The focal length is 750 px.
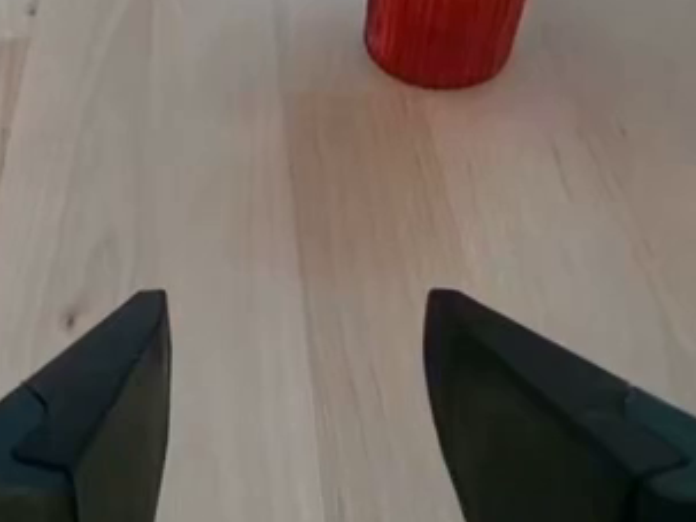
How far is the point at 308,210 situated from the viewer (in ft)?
0.75

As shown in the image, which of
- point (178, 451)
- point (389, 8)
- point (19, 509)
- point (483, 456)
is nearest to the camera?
point (19, 509)

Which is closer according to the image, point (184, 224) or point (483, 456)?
point (483, 456)

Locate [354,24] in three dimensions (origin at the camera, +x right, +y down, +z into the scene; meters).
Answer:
(0.002, -0.089, 0.279)

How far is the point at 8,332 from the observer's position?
0.20 meters

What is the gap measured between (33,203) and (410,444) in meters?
0.13

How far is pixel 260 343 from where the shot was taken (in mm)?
201

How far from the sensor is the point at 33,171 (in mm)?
229

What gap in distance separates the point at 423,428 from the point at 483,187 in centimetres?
8.1

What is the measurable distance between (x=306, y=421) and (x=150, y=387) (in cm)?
10.7

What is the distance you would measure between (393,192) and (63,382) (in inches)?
6.64

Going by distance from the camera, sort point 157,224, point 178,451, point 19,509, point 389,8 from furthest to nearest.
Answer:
point 389,8
point 157,224
point 178,451
point 19,509

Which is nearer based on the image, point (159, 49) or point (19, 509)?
point (19, 509)

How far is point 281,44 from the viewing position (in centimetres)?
27.0

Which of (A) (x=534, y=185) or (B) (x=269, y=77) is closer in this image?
(A) (x=534, y=185)

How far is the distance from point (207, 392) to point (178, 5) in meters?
0.16

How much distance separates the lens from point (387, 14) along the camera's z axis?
0.806ft

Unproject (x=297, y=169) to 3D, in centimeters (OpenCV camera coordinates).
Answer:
(-1.7, -2.9, 23.6)

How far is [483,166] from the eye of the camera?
24.1 cm

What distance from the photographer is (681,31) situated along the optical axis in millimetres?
284

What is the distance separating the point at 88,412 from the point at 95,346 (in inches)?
0.68

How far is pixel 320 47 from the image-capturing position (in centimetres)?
27.0

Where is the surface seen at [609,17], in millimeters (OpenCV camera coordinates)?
(94, -90, 287)
